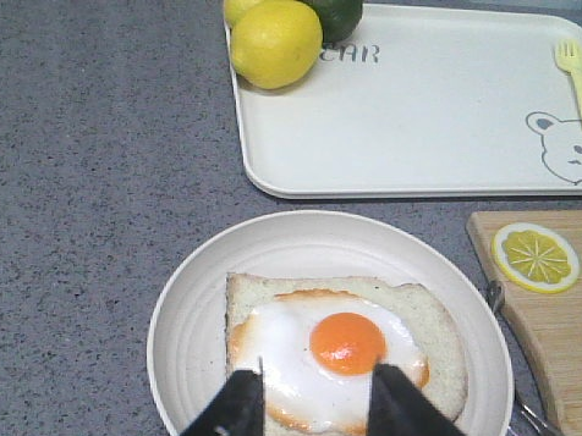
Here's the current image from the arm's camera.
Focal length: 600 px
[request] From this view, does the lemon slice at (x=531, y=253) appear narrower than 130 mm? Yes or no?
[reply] Yes
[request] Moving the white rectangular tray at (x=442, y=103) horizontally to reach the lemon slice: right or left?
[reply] Right
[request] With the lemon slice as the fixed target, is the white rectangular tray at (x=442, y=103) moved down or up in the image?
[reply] Down
